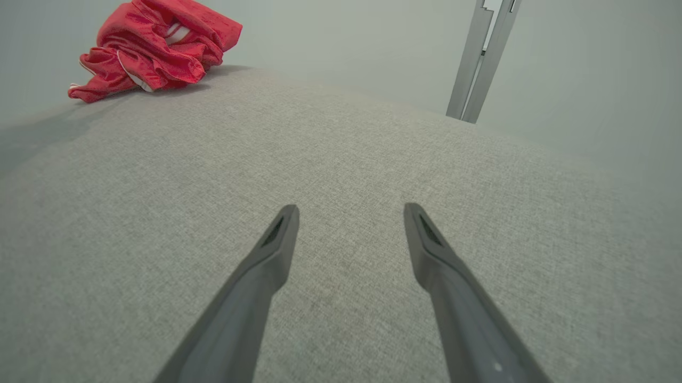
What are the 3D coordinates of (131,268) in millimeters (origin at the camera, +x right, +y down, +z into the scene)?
(-121, 45, 148)

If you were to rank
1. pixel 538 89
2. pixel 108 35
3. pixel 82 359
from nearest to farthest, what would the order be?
1. pixel 82 359
2. pixel 108 35
3. pixel 538 89

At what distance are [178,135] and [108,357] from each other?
0.20m

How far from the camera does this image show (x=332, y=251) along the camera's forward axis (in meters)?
0.15

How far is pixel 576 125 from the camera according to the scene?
50.5cm

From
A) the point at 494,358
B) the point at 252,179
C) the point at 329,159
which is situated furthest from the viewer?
the point at 329,159

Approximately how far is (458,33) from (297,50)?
45.8 centimetres

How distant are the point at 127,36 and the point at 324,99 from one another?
0.853 feet

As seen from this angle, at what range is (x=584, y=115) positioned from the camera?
1.609ft

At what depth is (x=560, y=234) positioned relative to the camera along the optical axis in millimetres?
167

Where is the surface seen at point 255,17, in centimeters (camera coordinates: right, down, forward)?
(-26.4, -54.0, 80.3)

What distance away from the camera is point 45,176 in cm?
21.4

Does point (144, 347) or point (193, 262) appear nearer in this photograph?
point (144, 347)

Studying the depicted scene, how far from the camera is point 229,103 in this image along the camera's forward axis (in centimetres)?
31.6

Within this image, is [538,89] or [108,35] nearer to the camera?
[108,35]

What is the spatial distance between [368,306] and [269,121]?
0.22 meters

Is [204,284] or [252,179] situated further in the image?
[252,179]

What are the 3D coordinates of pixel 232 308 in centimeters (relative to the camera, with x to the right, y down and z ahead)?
(-2.6, 2.9, 6.4)

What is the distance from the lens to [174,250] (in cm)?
15.6

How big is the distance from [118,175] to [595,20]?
70.3 cm

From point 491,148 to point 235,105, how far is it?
0.29m

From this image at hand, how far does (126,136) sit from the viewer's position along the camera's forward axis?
0.842 ft

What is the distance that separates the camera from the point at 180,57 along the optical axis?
332 mm
